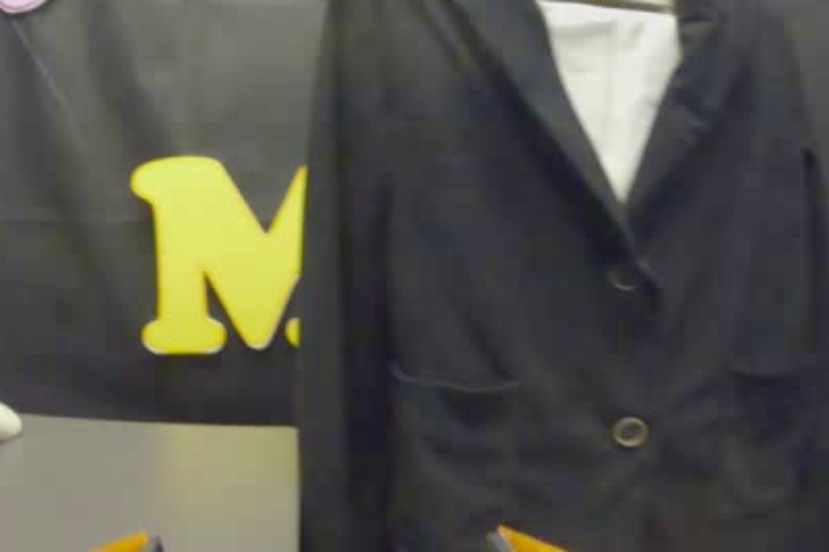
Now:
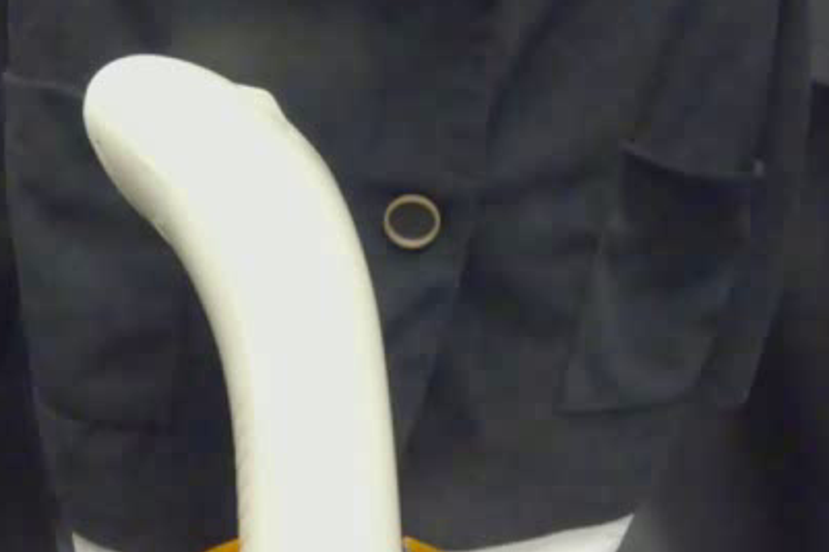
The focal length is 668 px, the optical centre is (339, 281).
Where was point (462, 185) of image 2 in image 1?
[654, 408]
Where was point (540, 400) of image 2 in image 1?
[706, 517]
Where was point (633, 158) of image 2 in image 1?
[737, 371]
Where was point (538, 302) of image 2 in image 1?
[698, 461]
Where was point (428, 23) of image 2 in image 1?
[627, 323]
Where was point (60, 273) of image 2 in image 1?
[442, 481]
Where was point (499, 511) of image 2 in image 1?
out of view
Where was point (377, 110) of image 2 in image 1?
[607, 374]
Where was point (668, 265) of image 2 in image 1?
[766, 426]
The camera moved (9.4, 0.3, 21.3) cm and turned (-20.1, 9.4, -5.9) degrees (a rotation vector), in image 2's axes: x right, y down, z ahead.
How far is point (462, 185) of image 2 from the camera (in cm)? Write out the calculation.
Match in image 1: (654, 408)
Lens distortion: too large to triangulate
Depth by eye ≈ 24.6 cm
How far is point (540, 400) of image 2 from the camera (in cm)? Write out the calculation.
Match in image 1: (706, 517)
Lens distortion: too large to triangulate
Depth by eye ≈ 29.2 cm
